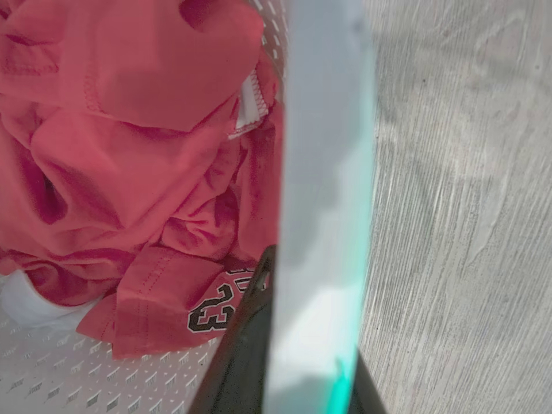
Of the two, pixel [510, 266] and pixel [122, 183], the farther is pixel [510, 266].
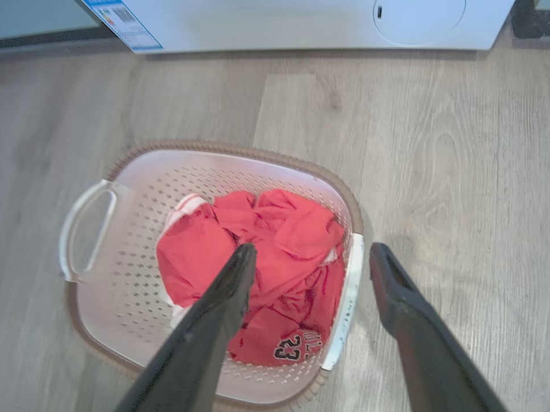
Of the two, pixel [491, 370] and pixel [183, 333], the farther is pixel [491, 370].
